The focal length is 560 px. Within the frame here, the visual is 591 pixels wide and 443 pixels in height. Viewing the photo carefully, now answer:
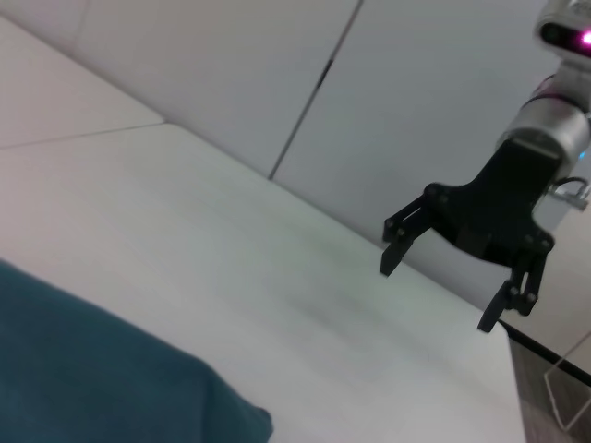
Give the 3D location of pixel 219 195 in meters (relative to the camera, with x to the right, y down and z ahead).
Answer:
(-0.088, -0.037, 0.702)

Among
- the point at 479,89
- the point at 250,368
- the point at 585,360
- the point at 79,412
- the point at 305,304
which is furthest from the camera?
the point at 585,360

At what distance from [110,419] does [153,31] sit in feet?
2.178

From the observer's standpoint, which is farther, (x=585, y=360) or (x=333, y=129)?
(x=585, y=360)

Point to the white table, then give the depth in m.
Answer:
(232, 268), 0.557 m

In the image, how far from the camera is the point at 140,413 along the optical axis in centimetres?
33.6

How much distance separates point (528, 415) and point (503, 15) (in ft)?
6.481

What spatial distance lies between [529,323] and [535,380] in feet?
0.868

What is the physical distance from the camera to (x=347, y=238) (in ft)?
2.567

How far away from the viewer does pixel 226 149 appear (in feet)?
2.809

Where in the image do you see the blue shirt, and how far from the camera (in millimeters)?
[102,370], 350 millimeters

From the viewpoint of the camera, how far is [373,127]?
2.542 feet

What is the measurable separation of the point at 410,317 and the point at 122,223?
13.44 inches

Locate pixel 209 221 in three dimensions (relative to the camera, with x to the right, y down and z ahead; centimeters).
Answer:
(-8.9, -0.3, 62.3)

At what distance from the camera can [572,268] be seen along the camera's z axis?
98.50 inches

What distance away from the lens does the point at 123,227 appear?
52.8cm

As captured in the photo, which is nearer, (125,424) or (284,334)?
(125,424)

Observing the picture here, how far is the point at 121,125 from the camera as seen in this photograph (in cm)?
75.0

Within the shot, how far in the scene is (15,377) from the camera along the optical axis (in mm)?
320
